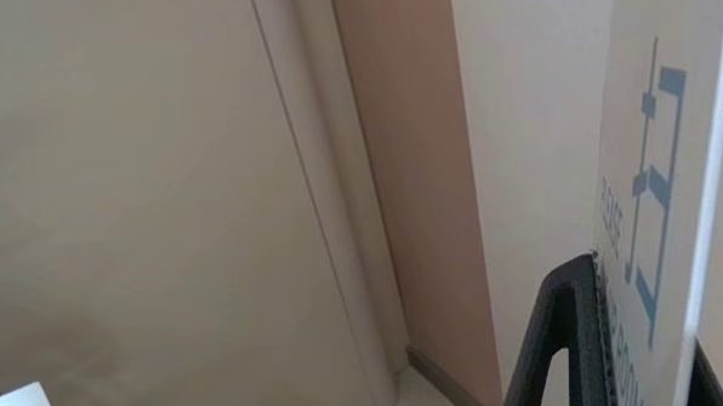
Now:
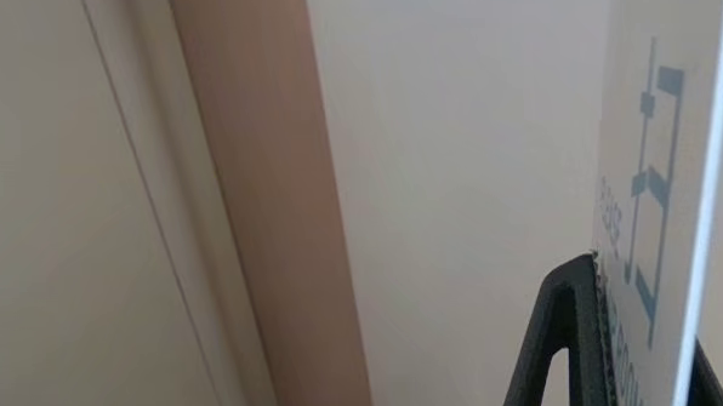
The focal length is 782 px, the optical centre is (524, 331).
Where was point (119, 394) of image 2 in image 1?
[259, 315]
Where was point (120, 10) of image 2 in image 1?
out of view
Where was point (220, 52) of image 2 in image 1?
out of view
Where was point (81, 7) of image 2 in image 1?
out of view
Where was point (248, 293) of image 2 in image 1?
[382, 222]
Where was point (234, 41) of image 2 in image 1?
out of view
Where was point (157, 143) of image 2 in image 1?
[298, 71]
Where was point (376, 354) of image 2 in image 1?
[500, 293]
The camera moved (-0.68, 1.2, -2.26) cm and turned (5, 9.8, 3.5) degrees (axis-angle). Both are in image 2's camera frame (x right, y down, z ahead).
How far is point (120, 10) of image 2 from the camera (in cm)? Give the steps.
Match in image 1: out of view, so can't triangulate
Estimated depth ≈ 74.9 cm
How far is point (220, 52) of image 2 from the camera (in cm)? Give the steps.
Match in image 1: out of view, so can't triangulate
Estimated depth ≈ 78.4 cm
